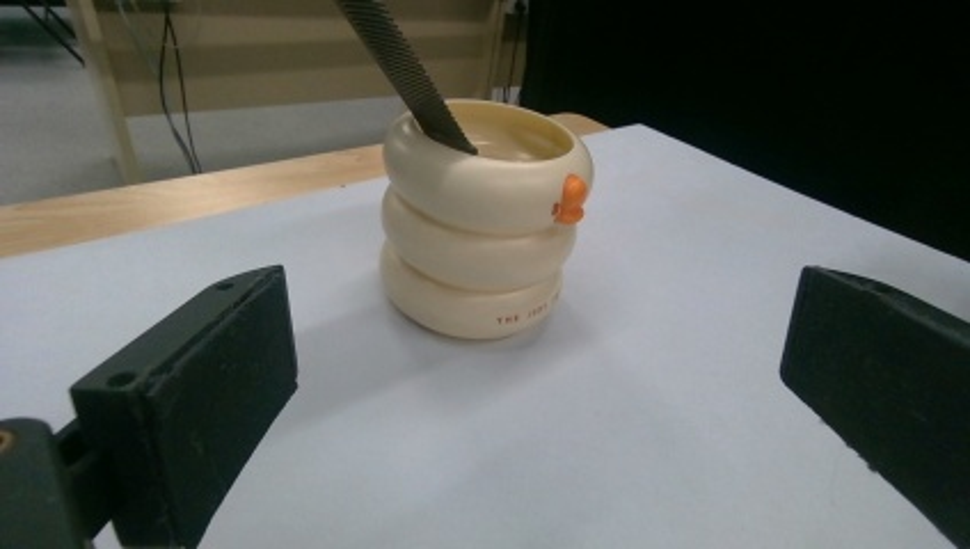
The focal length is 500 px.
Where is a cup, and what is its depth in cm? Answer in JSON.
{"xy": [479, 211], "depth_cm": 21.1}
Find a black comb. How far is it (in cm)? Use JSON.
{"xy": [390, 35], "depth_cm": 18.6}
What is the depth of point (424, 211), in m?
0.223
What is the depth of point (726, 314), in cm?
31.9
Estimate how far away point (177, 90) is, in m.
1.260
